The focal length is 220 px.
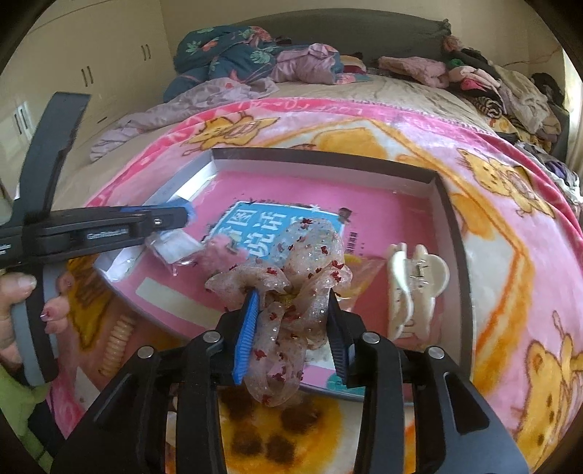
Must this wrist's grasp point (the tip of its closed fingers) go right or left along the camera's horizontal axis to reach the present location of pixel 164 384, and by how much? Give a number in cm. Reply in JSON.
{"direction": "left", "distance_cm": 4.2}

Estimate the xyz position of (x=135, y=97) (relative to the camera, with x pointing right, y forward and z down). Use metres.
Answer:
(-1.650, 1.609, -1.520)

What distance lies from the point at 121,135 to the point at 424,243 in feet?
3.73

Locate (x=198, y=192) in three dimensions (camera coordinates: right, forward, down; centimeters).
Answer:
(-12.1, 27.8, -6.3)

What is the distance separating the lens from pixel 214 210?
246 millimetres

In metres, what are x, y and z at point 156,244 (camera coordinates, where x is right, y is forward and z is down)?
(-0.125, 0.186, 0.004)

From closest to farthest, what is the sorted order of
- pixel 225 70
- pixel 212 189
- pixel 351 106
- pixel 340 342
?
pixel 340 342 → pixel 212 189 → pixel 351 106 → pixel 225 70

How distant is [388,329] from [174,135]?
0.59 metres

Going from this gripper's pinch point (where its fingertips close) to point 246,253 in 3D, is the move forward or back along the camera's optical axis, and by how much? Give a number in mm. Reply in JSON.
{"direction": "forward", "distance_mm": 31}

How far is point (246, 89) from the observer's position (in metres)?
0.73

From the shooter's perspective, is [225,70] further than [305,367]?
Yes

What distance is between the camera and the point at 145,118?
74.8cm

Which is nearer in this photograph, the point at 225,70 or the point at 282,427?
the point at 282,427

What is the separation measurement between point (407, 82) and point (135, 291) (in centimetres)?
150.6

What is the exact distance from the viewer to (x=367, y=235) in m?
0.20

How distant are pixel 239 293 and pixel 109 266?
0.529ft

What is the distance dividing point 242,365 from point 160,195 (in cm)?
23.1

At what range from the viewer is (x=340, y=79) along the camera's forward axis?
0.87 m

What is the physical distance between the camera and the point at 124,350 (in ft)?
0.45

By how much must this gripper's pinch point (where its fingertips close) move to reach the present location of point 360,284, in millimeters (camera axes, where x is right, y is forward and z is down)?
(47, 16, -6)

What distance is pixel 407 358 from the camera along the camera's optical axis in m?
0.07

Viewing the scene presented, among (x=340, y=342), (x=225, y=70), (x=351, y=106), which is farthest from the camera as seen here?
(x=225, y=70)

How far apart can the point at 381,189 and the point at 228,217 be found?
0.17 metres

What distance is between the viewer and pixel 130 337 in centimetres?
14.7

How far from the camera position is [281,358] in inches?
3.67

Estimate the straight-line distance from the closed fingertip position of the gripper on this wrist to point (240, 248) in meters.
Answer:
0.06

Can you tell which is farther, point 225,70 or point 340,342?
point 225,70
